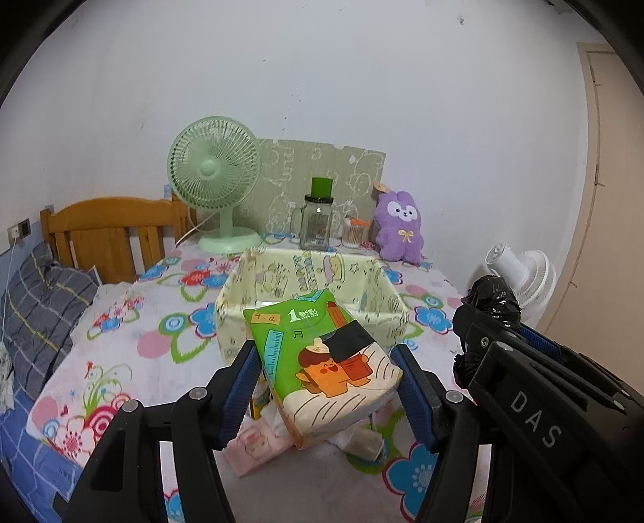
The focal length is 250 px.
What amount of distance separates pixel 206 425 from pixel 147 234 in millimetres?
844

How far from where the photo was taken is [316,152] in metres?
0.633

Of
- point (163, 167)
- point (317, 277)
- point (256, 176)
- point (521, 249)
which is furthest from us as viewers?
point (521, 249)

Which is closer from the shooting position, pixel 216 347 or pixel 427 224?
pixel 216 347

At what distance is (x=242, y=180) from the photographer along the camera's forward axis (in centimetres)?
47.0

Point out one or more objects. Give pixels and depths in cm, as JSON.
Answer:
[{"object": "pink packet", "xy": [258, 446], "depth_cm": 17.9}, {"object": "flowered tablecloth", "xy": [120, 353], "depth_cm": 24.1}, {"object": "green tissue pack", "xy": [322, 362], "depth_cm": 10.1}]

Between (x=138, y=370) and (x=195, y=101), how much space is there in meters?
0.722

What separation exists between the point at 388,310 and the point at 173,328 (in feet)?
0.982

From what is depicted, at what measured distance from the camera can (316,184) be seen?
0.558 metres

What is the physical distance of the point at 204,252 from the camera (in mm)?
559

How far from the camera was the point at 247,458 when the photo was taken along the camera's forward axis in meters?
0.170

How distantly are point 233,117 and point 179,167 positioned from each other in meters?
0.267

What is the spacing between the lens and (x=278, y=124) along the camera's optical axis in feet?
1.920

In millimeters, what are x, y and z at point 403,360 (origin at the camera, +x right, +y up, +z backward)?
(35, -35, -101)

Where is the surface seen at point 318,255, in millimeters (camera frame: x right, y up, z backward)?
(-9, 37, -357)

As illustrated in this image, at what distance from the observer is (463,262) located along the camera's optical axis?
81.8 cm

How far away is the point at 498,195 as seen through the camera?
698 millimetres

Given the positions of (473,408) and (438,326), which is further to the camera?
(438,326)
